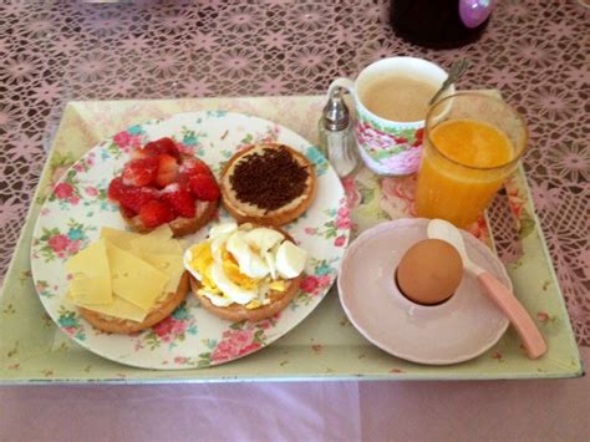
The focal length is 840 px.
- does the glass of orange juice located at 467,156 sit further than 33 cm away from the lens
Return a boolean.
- True
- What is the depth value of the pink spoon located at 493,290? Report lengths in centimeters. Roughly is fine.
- 62 cm
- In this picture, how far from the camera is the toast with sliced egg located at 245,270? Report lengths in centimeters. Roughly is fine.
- 62 cm
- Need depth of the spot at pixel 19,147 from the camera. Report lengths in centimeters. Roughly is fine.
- 79 cm
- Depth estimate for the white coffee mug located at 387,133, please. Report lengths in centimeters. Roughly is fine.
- 68 cm
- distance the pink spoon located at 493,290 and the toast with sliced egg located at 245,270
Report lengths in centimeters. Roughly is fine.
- 18 cm
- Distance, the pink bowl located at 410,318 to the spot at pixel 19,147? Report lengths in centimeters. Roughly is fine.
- 41 cm
